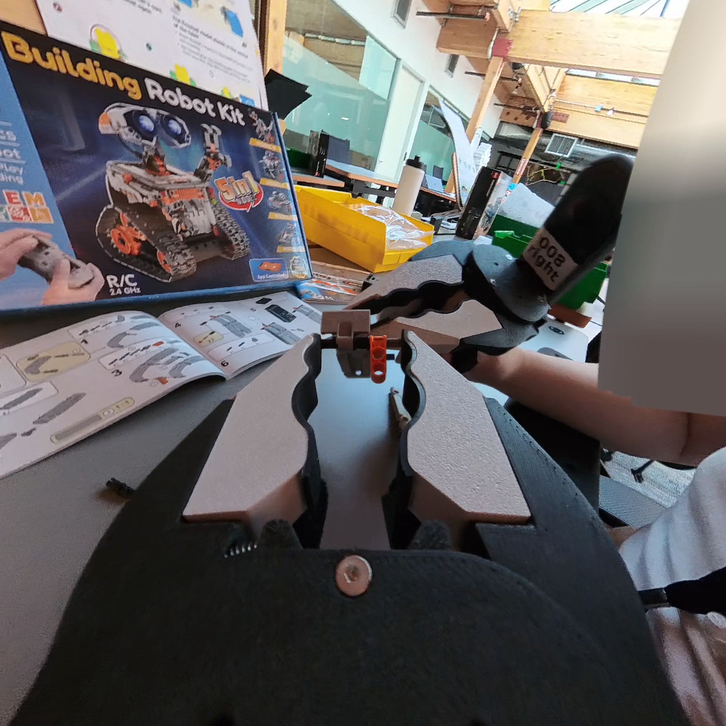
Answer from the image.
1. what depth is the blue kit box at (149, 188) at
[millimetres] Just the number.
303
2. What distance separates the grey table at (50, 511) from the camera? [millimetres] Just the number.
166
3. What distance is the yellow bin at (353, 231) from the camera at? [millimetres] Just the number.
640
4. Identify whichever of the spot at pixel (159, 260) and the open instruction booklet at (130, 365) lies farther from the camera.
spot at pixel (159, 260)
